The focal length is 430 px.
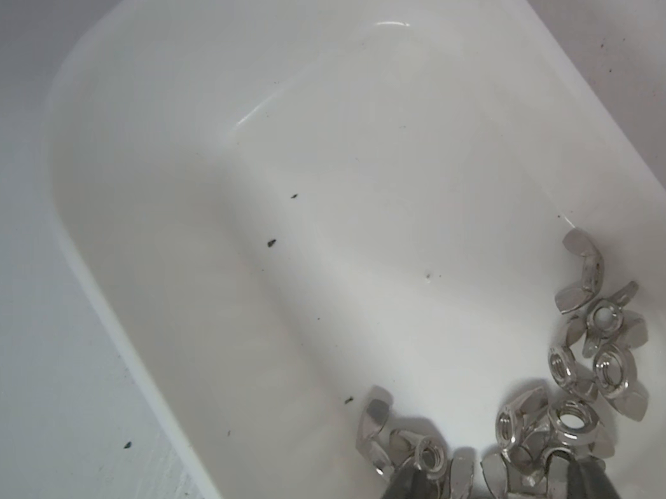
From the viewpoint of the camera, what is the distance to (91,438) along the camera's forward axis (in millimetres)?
234

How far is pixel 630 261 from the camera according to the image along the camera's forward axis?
0.16 meters

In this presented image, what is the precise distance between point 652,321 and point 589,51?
11.7 cm

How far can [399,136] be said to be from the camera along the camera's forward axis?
0.19 meters

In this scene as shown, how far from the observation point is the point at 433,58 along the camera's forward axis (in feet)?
0.62

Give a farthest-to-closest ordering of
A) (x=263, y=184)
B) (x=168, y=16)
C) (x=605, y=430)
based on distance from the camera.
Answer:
(x=263, y=184)
(x=168, y=16)
(x=605, y=430)

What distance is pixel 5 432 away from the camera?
0.809ft

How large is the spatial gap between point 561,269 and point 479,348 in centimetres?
4.9

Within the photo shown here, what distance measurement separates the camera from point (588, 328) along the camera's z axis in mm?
165

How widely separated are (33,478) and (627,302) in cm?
27.7

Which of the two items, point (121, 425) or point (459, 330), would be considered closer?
point (459, 330)

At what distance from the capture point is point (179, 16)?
184 millimetres

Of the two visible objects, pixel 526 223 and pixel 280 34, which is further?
pixel 280 34

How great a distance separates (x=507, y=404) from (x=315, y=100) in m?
0.15

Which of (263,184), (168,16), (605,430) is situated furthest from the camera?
(263,184)

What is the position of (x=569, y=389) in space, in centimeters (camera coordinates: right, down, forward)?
(10.0, 5.7, 16.6)

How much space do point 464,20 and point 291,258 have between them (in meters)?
0.13

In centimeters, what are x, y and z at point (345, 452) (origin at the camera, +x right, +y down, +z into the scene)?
(0.8, 8.3, 19.7)

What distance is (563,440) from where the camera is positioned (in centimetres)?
16.4

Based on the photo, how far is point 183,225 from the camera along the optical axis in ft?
0.70

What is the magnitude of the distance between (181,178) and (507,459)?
185 mm

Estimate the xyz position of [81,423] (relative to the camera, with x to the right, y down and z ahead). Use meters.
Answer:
(-0.108, 0.073, 0.236)

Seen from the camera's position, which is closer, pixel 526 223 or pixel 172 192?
pixel 526 223
